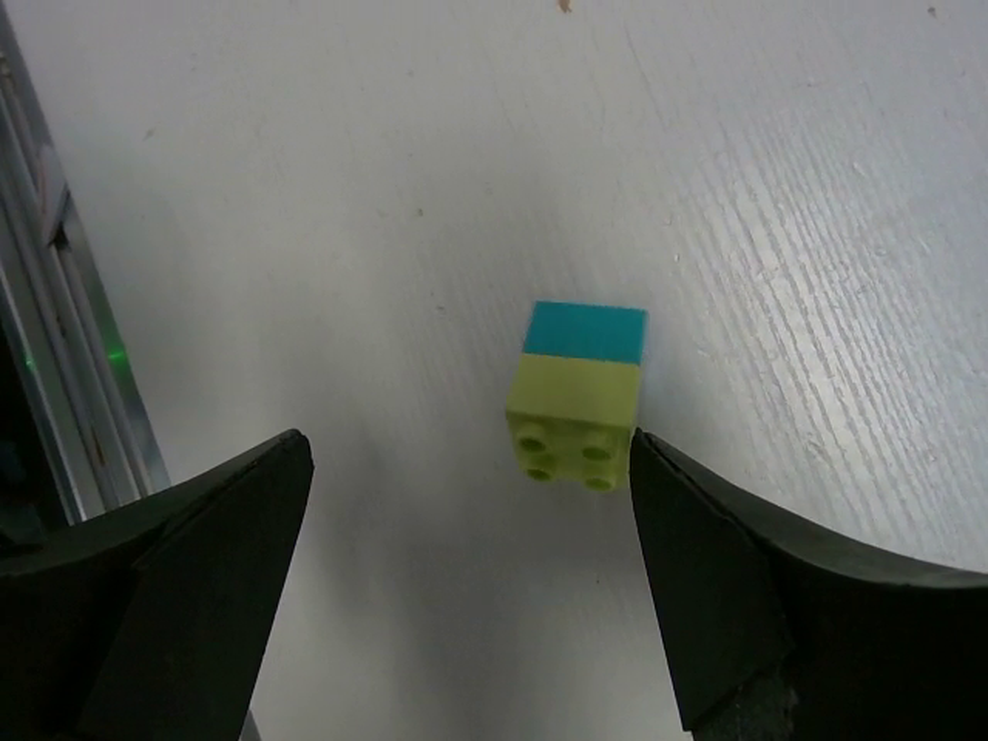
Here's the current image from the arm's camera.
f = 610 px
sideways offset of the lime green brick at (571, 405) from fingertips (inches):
1.0 right
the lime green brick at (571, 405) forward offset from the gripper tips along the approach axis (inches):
0.4
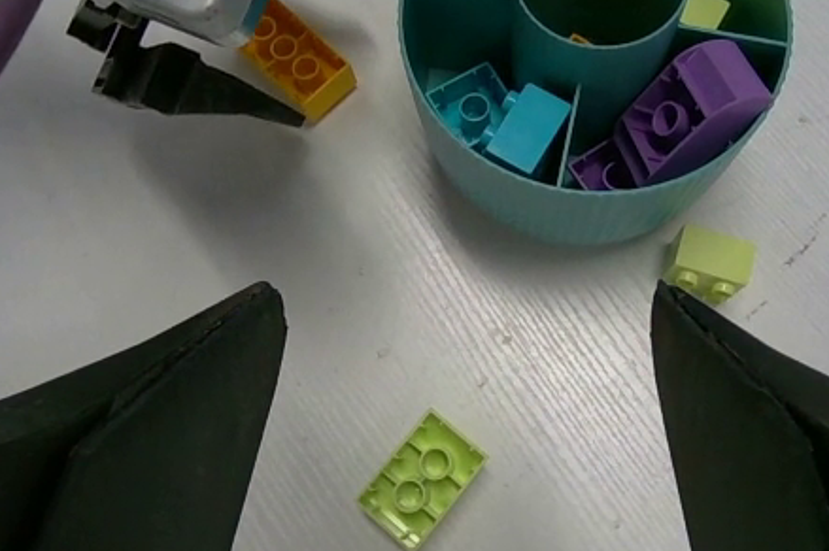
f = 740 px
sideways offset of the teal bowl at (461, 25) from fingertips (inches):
0.4 left
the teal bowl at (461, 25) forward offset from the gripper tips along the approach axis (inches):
6.8
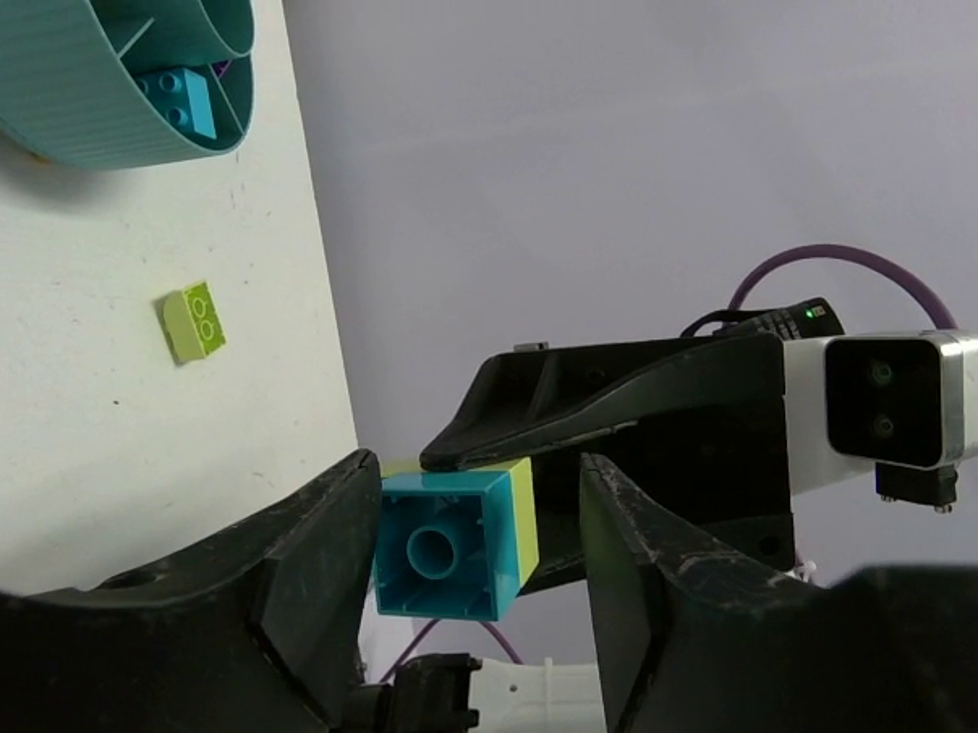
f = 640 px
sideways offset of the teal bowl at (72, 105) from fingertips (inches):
7.3 left
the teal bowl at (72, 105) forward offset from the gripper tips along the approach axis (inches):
7.5
